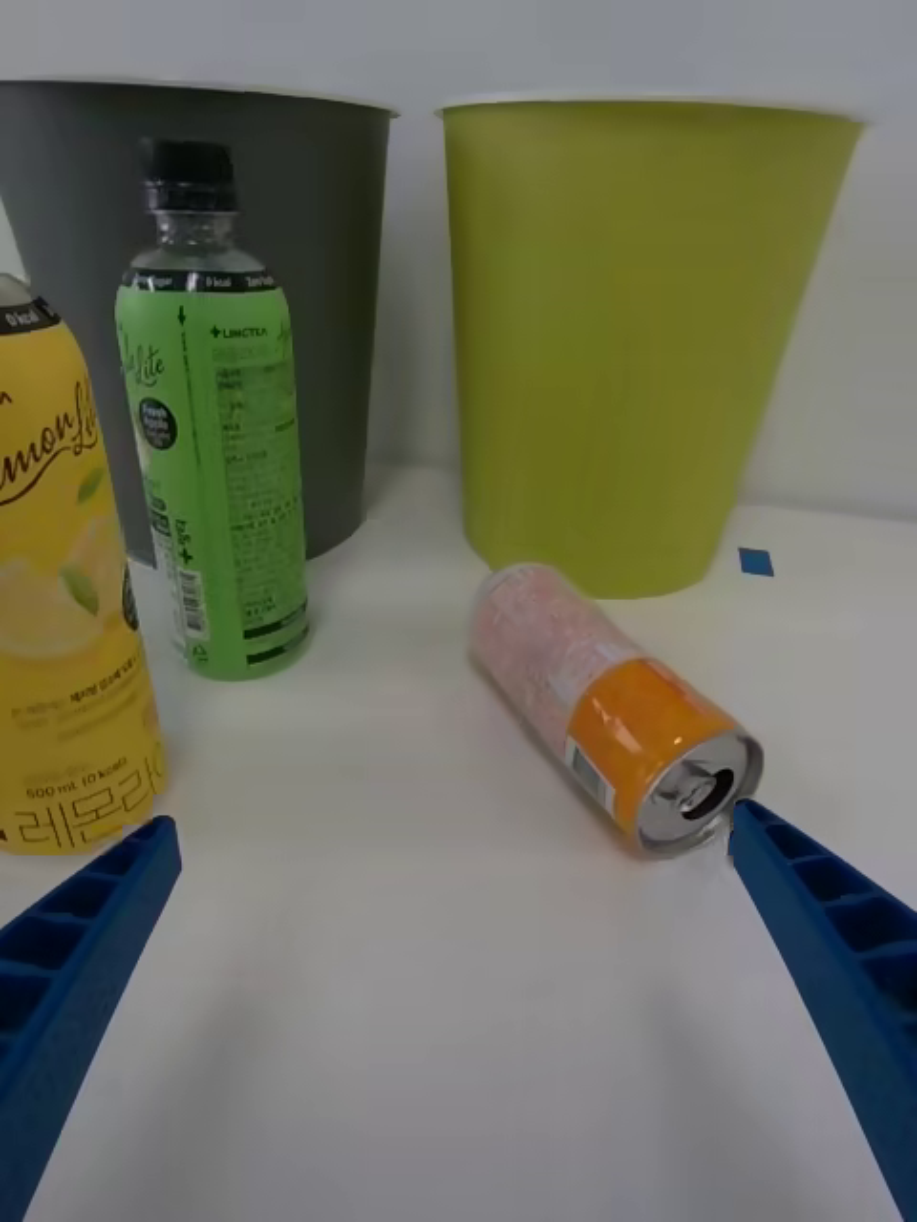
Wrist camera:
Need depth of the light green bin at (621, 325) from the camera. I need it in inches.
13.2 inches

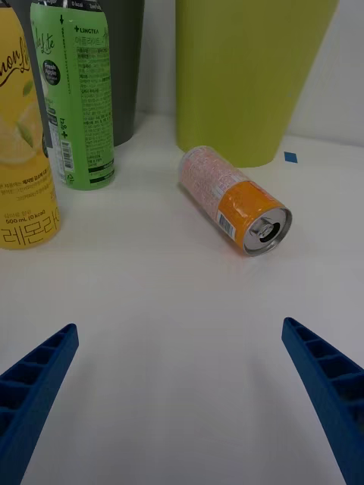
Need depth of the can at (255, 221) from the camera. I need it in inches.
9.5 inches

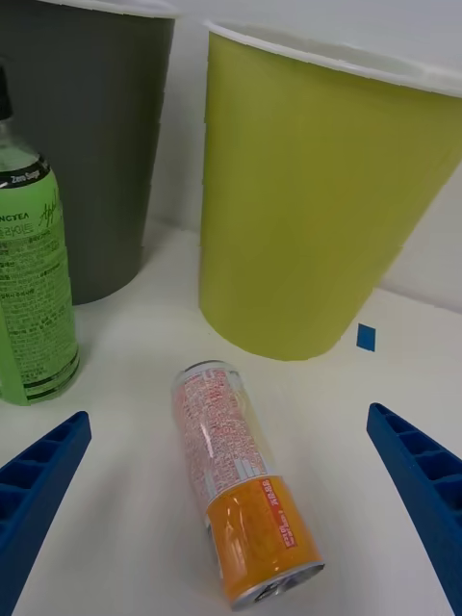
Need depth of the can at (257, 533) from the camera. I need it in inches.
7.2 inches

